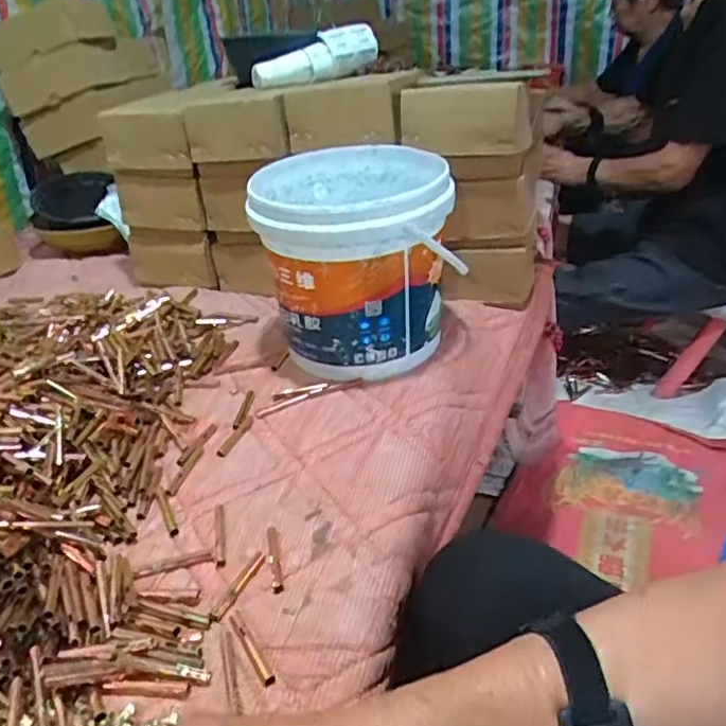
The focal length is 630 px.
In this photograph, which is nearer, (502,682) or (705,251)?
(502,682)

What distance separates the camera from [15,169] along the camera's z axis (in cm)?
113.6

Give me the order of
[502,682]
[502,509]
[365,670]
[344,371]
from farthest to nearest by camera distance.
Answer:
1. [502,509]
2. [344,371]
3. [365,670]
4. [502,682]

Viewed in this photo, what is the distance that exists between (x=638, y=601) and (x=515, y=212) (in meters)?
0.48

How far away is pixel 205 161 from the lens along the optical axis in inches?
30.60

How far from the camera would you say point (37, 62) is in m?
1.02

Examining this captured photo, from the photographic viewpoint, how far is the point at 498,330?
778 mm

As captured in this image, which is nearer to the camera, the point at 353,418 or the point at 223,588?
the point at 223,588

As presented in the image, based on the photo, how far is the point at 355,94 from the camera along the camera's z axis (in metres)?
0.65

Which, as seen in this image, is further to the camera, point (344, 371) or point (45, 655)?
point (344, 371)

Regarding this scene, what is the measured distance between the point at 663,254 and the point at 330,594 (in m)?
1.08

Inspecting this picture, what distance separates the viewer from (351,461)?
55.8 centimetres

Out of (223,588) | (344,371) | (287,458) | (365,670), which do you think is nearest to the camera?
(365,670)

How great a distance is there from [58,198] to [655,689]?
1053mm

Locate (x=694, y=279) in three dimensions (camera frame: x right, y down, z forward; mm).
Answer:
(666, -168, 1263)

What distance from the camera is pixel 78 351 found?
0.67m

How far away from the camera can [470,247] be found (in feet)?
2.49

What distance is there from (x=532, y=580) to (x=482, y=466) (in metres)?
0.26

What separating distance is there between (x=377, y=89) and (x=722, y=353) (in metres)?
1.17

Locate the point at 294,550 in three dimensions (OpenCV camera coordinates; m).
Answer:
(-0.052, 0.141, 0.477)

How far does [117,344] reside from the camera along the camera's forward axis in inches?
27.51

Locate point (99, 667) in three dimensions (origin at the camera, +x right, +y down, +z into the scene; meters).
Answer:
(-0.162, 0.187, 0.392)

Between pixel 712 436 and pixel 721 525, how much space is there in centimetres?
25.5
